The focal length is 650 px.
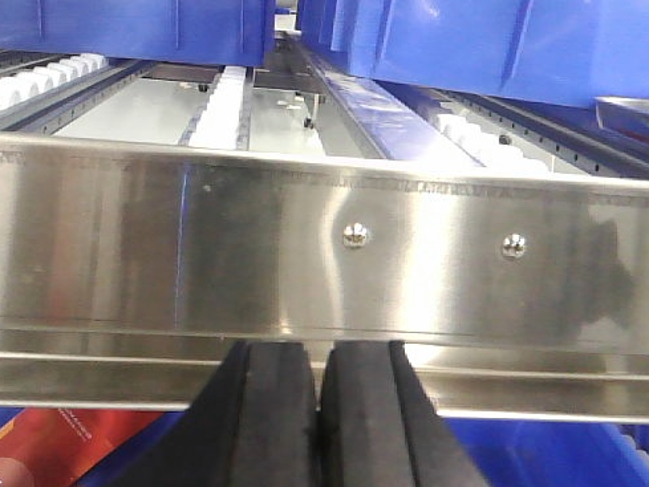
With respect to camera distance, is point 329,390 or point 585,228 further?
point 585,228

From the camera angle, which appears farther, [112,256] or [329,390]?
[112,256]

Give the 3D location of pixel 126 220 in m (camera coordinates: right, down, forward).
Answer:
(-0.065, -0.007, 0.213)

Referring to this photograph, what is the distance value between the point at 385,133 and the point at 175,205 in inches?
6.84

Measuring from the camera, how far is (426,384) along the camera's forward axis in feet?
0.805

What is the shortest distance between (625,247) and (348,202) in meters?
0.102

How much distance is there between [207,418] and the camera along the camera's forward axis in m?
0.087

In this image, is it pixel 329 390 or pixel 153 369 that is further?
pixel 153 369

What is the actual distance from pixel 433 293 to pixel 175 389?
96 mm

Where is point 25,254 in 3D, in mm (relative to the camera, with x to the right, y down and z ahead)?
(-98, 3, 214)

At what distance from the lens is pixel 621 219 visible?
0.235 m

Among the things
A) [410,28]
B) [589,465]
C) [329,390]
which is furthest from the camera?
[589,465]

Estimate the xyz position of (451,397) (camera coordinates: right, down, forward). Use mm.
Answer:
(46, 55, 242)

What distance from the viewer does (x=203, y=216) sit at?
0.216 meters

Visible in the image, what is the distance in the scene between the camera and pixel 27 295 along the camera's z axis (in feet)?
0.715

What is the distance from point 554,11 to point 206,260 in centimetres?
38.9

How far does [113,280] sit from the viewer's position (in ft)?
0.717

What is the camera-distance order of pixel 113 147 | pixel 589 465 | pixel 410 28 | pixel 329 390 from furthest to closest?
1. pixel 589 465
2. pixel 410 28
3. pixel 113 147
4. pixel 329 390

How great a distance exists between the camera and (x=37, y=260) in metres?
0.215

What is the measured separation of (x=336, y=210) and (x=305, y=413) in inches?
5.35

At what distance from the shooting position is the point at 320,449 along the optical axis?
0.284 ft

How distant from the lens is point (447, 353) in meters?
0.239

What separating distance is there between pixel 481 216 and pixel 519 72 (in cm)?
29.1
